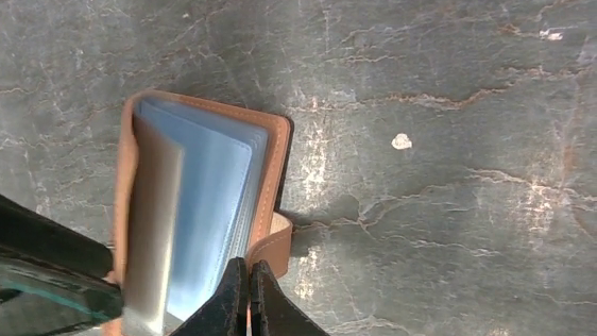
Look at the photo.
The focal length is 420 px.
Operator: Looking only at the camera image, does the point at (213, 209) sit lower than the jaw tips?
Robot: no
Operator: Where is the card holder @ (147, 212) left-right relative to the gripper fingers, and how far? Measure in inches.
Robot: left 1.9
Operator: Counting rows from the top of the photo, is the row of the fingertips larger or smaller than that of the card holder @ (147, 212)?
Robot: larger
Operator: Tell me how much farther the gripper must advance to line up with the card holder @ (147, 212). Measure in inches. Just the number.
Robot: 1.8
